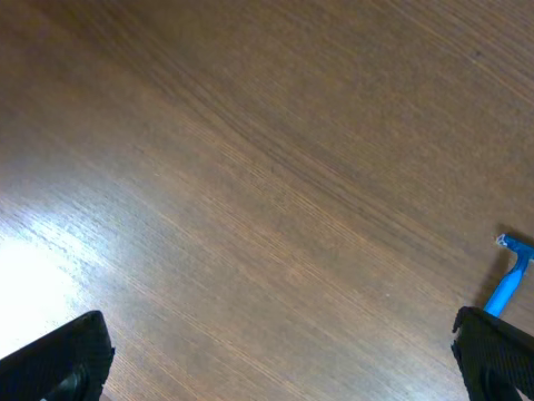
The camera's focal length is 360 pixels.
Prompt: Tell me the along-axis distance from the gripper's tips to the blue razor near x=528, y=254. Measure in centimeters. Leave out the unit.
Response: 18.6

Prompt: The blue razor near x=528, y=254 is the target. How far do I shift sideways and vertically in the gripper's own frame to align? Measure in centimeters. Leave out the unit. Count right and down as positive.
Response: 20.8, 10.4

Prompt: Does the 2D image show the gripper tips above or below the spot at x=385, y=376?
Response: above

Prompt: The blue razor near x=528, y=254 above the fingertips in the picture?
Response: yes

